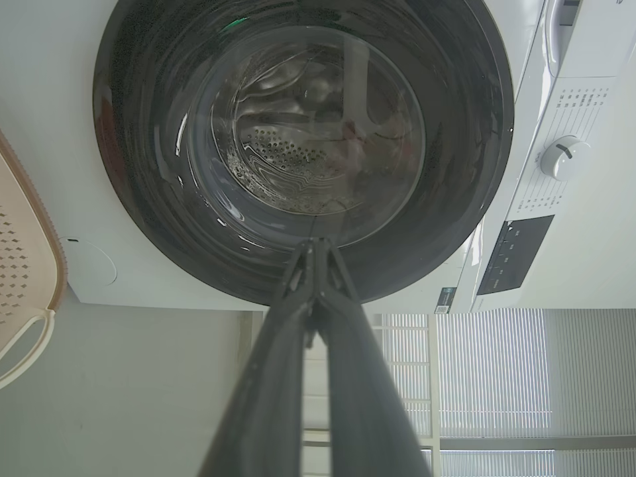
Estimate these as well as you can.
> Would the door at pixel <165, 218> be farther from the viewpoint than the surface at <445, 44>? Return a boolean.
True
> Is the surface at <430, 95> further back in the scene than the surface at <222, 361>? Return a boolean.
False
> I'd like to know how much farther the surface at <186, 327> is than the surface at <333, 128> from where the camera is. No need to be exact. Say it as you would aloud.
Seventy centimetres.
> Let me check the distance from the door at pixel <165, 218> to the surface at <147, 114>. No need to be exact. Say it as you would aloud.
Fourteen centimetres.
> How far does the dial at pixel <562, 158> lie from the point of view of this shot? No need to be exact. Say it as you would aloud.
Forty-one centimetres.
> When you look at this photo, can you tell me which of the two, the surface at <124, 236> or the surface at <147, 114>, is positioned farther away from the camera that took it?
The surface at <124, 236>.
